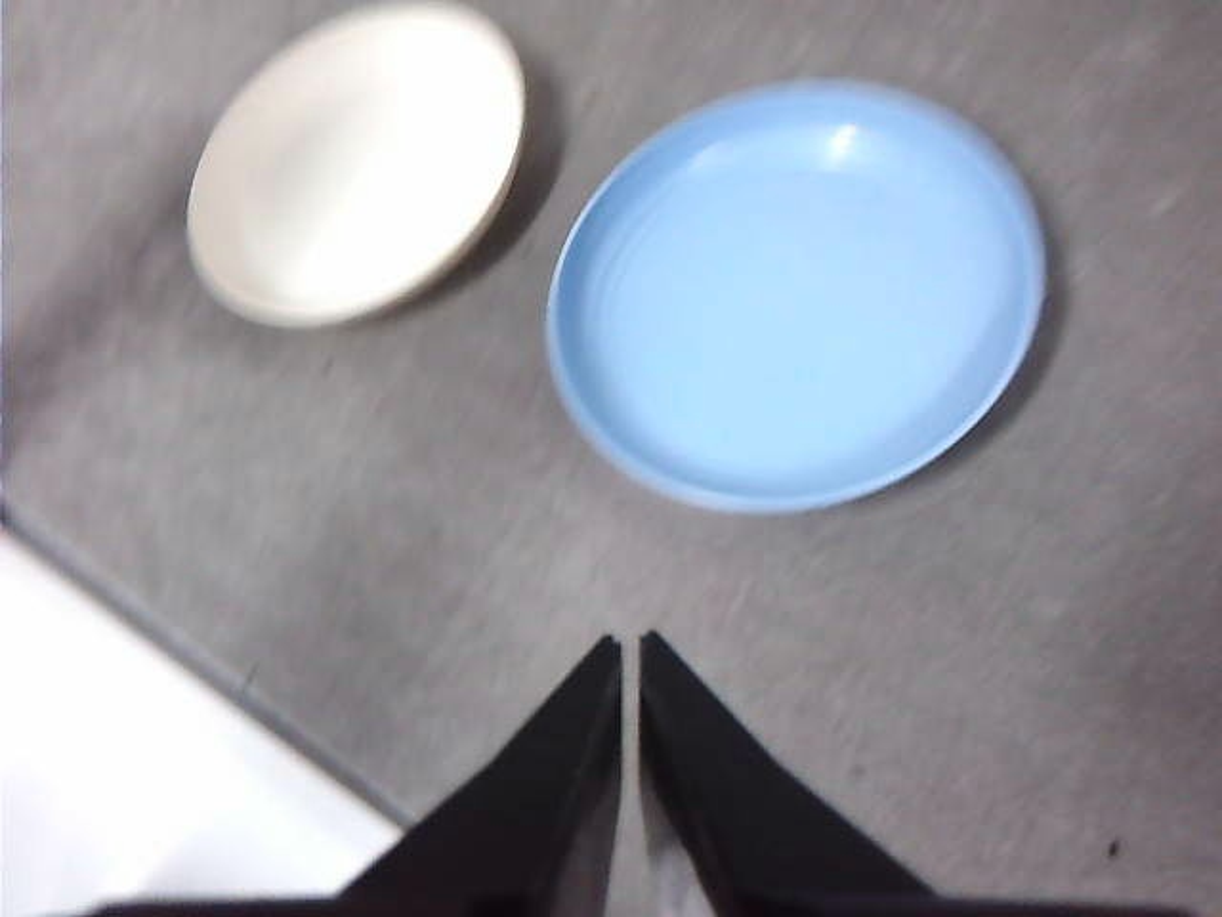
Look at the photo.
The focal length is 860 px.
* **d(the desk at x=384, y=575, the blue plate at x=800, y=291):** 0.225 m
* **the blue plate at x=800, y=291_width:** 0.203 m
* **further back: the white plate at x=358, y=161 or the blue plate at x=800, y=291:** The white plate
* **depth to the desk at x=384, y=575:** 0.392 m
